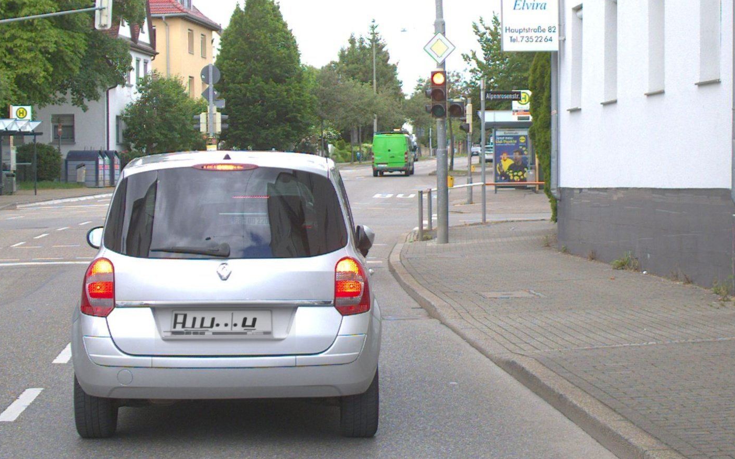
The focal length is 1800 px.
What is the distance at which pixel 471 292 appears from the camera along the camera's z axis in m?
19.2

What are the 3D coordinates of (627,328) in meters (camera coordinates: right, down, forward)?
(2.20, 0.83, 15.26)

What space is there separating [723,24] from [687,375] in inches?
298

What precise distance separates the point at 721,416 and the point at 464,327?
6364 mm

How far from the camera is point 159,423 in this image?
9.45 m

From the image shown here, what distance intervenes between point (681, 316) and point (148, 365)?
7.95m

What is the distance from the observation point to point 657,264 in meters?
21.2

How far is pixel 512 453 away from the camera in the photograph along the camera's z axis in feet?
31.2

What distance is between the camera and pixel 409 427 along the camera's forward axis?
10421mm

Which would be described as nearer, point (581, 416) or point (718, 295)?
point (581, 416)

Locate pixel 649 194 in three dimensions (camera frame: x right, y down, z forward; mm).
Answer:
(3340, -419, 21308)

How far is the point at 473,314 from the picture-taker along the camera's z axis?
17089 millimetres

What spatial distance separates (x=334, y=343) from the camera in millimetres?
9127

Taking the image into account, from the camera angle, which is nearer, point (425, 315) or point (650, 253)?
point (425, 315)

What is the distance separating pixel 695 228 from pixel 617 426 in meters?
10.0

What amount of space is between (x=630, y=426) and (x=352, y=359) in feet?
5.30

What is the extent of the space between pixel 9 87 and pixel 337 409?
53955 millimetres

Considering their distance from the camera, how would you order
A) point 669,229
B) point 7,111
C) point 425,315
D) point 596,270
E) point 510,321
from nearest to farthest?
point 510,321, point 425,315, point 669,229, point 596,270, point 7,111

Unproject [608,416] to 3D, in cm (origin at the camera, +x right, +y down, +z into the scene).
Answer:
(135, 104, 1008)

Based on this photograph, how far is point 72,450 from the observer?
945 centimetres

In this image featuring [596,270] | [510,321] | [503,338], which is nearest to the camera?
[503,338]

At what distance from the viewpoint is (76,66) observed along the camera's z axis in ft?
244
